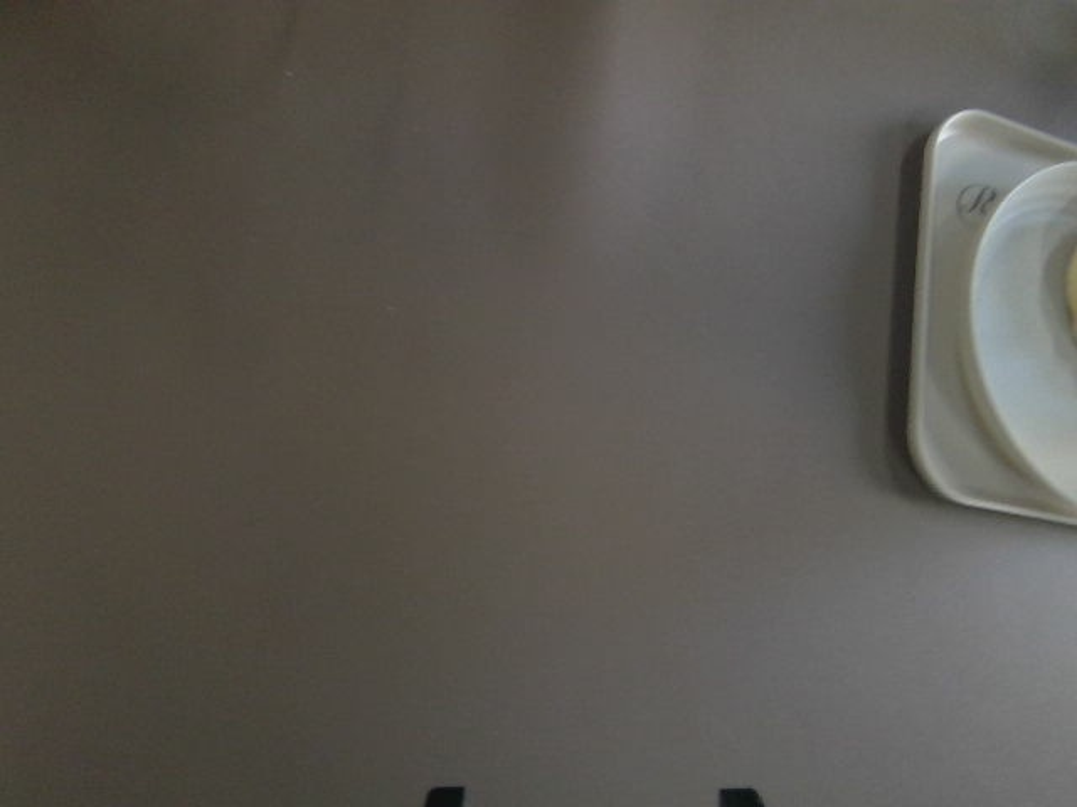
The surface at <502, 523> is 0 millimeters above the work surface.
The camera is 301 millimeters above the work surface.
